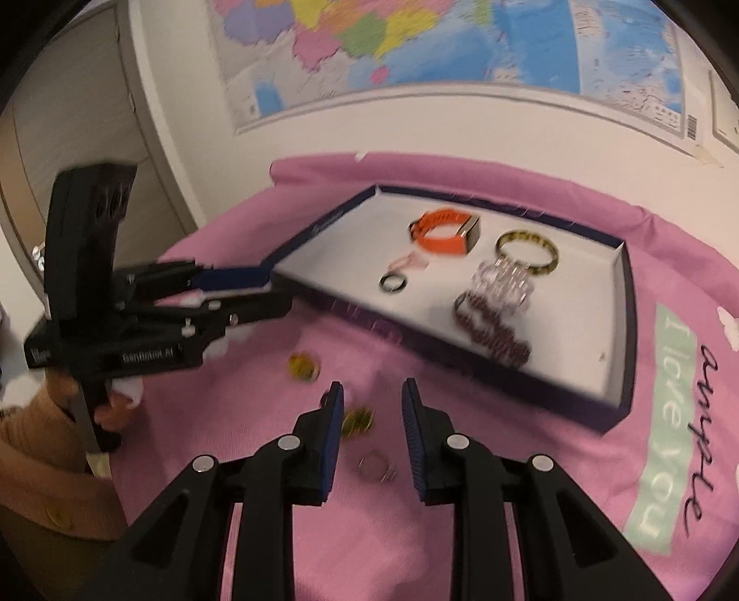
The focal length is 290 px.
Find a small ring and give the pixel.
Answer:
[375,466]

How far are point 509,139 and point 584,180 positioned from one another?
10.6cm

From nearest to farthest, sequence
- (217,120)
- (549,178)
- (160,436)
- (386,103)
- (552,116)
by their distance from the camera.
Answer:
(160,436), (552,116), (549,178), (386,103), (217,120)

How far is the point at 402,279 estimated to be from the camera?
0.23 meters

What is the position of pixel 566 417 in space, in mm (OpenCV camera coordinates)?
(111, 55, 125)

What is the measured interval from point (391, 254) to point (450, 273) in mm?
62

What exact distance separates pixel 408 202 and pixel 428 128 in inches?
5.42

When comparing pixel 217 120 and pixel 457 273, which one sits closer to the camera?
pixel 457 273

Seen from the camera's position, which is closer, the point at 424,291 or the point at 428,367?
the point at 428,367

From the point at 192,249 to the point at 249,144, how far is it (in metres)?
0.41

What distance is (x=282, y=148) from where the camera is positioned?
54.2 cm

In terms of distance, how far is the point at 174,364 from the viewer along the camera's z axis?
0.352ft

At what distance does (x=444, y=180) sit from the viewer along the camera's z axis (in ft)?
1.14

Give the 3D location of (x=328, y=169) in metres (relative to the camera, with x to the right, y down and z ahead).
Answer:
(-0.077, -0.278, 0.466)

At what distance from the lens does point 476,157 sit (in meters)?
0.32

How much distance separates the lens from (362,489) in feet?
0.43

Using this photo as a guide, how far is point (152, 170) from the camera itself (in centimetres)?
89.6

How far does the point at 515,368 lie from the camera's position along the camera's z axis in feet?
0.42
